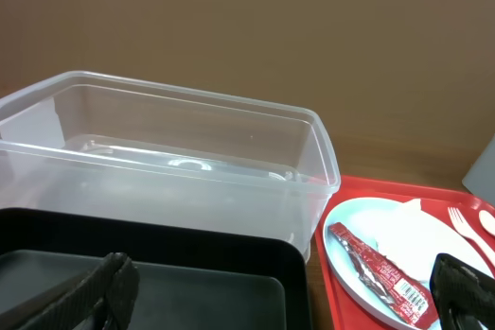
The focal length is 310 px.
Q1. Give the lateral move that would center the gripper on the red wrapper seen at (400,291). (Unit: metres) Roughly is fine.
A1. right by 0.11

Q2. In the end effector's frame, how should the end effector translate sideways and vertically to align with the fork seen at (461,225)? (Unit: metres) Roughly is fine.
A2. right by 0.24 / down by 0.19

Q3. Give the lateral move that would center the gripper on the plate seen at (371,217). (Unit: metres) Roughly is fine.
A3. right by 0.11

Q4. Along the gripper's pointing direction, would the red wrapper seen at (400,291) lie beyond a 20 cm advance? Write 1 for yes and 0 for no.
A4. 0

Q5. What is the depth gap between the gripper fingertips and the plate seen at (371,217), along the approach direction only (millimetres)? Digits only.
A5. 252

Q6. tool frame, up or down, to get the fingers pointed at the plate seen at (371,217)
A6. down

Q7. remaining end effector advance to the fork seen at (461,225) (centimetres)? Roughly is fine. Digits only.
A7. 26

